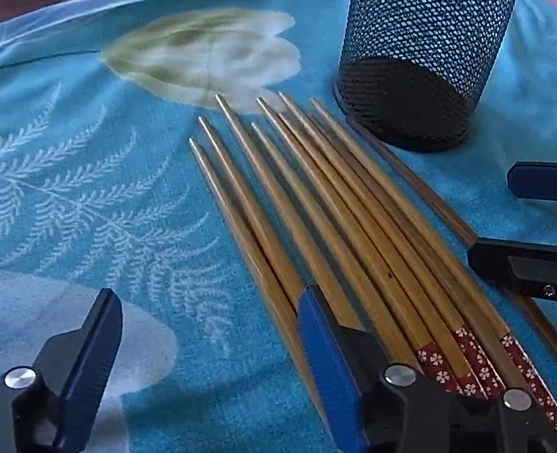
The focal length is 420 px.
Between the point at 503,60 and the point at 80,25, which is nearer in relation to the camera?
the point at 80,25

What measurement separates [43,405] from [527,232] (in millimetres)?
203

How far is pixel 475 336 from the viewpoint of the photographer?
14.1cm

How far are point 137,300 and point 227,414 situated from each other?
0.167 ft

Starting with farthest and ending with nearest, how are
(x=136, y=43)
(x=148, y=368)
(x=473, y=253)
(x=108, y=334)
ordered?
(x=136, y=43)
(x=473, y=253)
(x=148, y=368)
(x=108, y=334)

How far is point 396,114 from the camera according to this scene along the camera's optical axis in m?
0.19

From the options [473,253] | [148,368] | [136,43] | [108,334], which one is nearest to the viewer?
[108,334]

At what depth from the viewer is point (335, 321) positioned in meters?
0.10

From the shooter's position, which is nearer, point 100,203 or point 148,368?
point 148,368

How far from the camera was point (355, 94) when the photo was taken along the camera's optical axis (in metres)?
0.21

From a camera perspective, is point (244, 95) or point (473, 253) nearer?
point (473, 253)

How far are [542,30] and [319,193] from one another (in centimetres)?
37.4

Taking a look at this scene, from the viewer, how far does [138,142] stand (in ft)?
0.61

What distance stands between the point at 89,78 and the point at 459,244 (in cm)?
21.3

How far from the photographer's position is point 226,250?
15.7 centimetres

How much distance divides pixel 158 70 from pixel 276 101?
0.07 m

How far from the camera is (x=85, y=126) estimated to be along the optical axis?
18.7 cm

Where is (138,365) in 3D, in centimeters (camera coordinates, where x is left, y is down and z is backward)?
(4.4, 4.6, -12.5)

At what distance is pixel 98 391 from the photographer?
8.7cm

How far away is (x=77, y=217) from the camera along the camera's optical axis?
0.513 feet

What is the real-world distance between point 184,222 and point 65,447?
0.356 ft

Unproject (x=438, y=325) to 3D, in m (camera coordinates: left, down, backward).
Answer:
(-0.058, 0.036, -0.141)

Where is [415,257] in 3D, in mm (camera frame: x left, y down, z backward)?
(-55, 13, -159)
